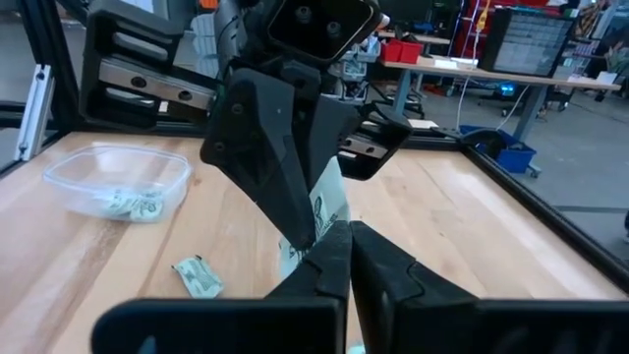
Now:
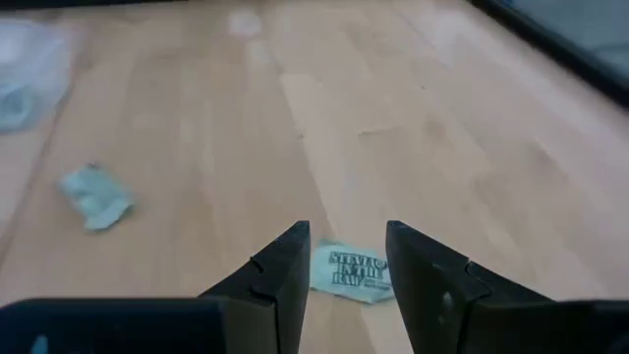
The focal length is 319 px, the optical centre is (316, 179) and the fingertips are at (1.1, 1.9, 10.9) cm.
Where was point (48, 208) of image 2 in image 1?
[167, 283]
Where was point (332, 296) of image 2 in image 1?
out of view
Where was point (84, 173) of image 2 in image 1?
[192, 261]
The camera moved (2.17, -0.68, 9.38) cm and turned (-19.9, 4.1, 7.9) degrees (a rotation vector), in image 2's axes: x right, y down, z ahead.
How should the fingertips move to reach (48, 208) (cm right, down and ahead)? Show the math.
Same point in image 1: (167, 283)
Lens distortion: small
With the camera's turn undone = (167, 283) rotated by (19.9, -4.1, -7.9) degrees = (156, 191)
Shift in x = 156 - 48 = 108 px
Pixels from centre = 156 - 316 = -160 px
Depth = (focal length * move right - pixels from centre * move ahead) / shift = (319 * 2.17 - (-160) * 9.38) / 108 = (692.23 - (-1500.8)) / 108 = 2193.03 / 108 = 20.3 cm
Right of the camera: about -17.3 cm
Down from the camera: about 1.9 cm
Offset = (right, down, depth) - fingertips = (-17.3, 1.9, 20.3) - (1.1, 1.9, 10.9) = (-18.4, 0.0, 9.4) cm
Between the fingers? no
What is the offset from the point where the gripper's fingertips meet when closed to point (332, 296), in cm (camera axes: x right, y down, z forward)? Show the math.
Same point in image 1: out of view, so can't triangulate
Estimated depth: about 17.3 cm
Right of the camera = (x - centre x) * depth / focal length = (332 - 316) * 17.3 / 319 = 0.9 cm
Down from the camera = (y - centre y) * depth / focal length = (296 - 179) * 17.3 / 319 = 6.3 cm
Offset = (right, down, depth) - fingertips = (0.9, 6.3, 17.3) - (1.1, 1.9, 10.9) = (-0.2, 4.4, 6.4) cm
Between the fingers? no
